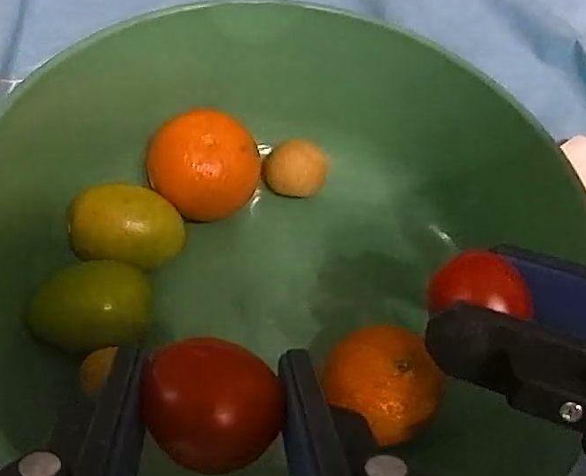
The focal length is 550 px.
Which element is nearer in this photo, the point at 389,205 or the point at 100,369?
the point at 100,369

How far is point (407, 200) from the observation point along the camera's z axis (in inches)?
9.43

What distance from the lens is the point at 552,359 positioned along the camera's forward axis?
101 millimetres

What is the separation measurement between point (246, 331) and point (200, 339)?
96 mm

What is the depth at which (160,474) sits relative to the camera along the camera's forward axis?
0.154 meters

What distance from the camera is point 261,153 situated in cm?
24.0

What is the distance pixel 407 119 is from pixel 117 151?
12.1cm

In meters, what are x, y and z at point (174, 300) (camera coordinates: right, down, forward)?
(-0.046, 0.024, 0.206)

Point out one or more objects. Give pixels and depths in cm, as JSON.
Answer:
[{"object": "red tomato", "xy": [213, 403], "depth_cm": 9.9}, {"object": "green bowl", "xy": [395, 74], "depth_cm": 21.6}]

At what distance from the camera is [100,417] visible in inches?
3.46

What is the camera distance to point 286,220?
9.29 inches

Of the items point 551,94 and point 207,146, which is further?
point 551,94

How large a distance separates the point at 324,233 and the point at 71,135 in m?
0.113

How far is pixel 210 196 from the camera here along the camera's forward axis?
0.212 meters

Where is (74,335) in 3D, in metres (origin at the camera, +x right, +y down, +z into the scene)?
(-0.074, 0.034, 0.172)

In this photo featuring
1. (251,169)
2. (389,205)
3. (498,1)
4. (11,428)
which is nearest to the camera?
(11,428)

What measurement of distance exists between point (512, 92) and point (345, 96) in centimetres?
17.9

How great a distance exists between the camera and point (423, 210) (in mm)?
237
